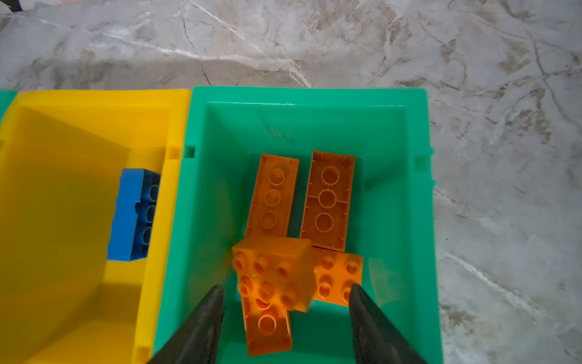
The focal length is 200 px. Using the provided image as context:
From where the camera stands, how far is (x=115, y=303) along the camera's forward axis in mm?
173

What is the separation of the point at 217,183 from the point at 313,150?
0.236ft

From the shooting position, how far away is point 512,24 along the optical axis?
17.6 centimetres

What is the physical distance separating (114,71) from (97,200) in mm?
139

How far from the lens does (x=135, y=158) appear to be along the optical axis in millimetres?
192

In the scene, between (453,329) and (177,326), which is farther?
(453,329)

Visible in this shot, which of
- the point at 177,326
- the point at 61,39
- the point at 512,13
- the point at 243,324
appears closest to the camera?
the point at 177,326

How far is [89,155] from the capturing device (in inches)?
6.40

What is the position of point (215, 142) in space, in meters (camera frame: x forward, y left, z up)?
(0.120, 0.042, 0.021)

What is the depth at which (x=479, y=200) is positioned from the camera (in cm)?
15.7

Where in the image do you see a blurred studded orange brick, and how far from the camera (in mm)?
(272,270), 109 mm

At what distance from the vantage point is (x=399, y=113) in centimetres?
10.1

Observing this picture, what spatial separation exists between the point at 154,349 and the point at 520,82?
0.301 meters

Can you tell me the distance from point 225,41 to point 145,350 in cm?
23.8

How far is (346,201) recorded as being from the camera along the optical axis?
144 mm

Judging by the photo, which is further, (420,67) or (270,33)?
(270,33)

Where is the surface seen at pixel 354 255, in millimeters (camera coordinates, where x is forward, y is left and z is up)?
(138, -46, -47)

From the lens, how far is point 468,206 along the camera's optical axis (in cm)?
15.7
